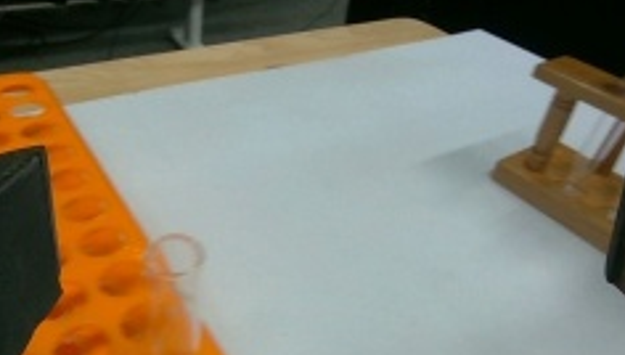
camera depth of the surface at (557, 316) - 29.9 centimeters
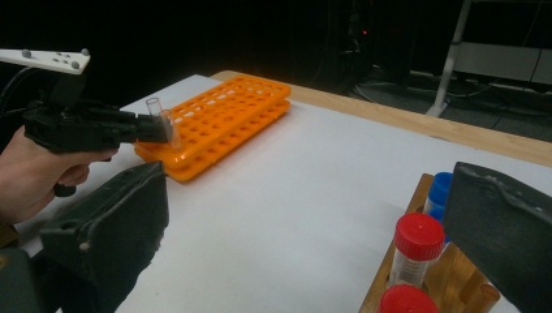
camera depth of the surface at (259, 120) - 44.3 centimeters
